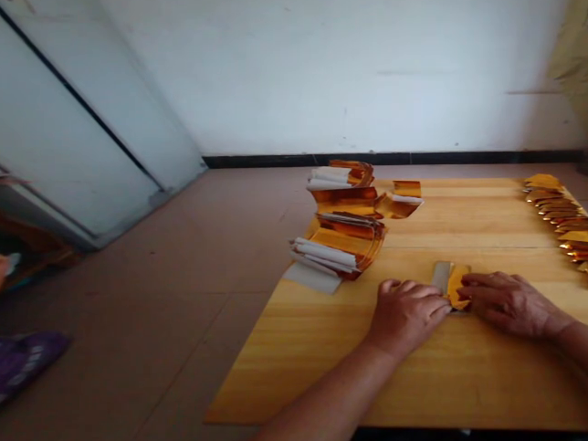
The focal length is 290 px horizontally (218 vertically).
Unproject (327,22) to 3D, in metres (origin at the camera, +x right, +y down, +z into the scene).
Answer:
(0.100, -1.179, 1.177)

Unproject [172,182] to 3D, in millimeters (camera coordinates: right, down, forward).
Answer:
(-639, -304, 1984)

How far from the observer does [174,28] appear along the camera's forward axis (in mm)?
1373

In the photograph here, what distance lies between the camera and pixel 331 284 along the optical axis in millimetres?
515

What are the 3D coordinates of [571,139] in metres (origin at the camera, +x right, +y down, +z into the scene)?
(1.605, -0.613, 1.219)

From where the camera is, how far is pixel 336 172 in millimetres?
660

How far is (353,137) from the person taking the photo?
5.315 ft

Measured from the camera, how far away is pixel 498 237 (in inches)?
18.58

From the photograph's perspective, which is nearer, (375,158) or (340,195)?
(340,195)

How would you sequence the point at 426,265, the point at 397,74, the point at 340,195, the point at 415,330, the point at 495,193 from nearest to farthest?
the point at 415,330 → the point at 426,265 → the point at 495,193 → the point at 340,195 → the point at 397,74

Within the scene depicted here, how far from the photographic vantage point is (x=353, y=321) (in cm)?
46.0

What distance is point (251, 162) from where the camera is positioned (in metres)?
2.125

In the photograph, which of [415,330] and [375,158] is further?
[375,158]

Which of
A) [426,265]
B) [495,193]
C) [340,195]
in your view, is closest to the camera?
[426,265]

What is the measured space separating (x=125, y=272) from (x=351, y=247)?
120.4cm

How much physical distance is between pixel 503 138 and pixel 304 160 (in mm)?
1286

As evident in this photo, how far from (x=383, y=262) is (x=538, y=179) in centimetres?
46.8

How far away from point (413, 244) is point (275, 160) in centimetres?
164.0

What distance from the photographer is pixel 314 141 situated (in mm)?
1755

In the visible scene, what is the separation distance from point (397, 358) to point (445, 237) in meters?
0.272

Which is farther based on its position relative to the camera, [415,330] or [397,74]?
[397,74]

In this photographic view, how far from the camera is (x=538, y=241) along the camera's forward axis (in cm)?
43.4

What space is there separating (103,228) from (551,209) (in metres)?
1.868
